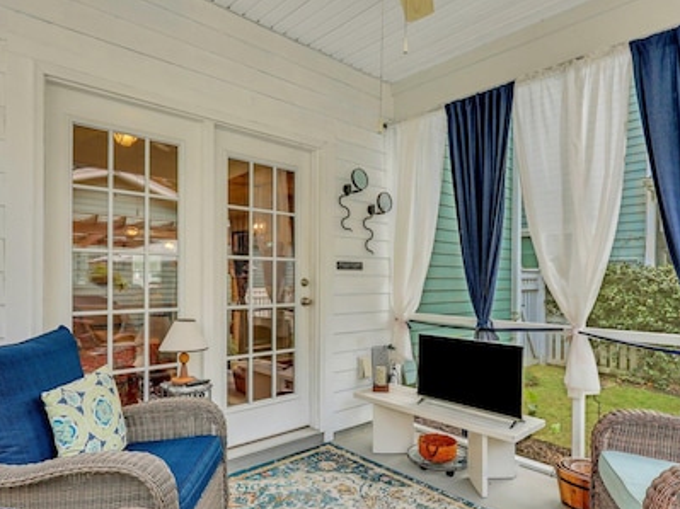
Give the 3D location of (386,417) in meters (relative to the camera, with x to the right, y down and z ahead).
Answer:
(0.33, 1.17, 3.10)

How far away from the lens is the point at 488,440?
8.53ft

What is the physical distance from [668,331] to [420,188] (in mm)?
2002

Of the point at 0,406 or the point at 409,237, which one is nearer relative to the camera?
the point at 0,406

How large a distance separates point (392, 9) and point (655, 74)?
1.59 metres

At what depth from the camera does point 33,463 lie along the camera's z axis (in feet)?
5.16

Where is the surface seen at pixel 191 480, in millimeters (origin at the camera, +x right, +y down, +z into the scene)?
(-567, 877, 1698)

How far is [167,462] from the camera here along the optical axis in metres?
1.80

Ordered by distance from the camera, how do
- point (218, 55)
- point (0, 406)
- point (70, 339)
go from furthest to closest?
point (218, 55)
point (70, 339)
point (0, 406)

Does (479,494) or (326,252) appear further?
(326,252)

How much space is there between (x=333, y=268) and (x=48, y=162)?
193cm

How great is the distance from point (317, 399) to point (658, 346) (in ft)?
7.47

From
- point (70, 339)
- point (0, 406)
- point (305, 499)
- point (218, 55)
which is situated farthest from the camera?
point (218, 55)

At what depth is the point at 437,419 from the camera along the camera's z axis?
2.71 m

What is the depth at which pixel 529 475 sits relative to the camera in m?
2.76

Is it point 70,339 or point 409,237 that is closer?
point 70,339

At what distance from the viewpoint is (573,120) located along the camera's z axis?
8.99ft

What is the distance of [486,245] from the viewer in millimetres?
3178

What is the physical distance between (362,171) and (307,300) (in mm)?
1153

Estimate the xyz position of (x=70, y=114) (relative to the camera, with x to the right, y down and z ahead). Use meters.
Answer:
(-1.46, -0.75, 2.54)

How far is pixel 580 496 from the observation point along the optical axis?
89.1 inches

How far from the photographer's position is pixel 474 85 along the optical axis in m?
3.39

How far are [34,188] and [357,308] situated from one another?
2.32 m
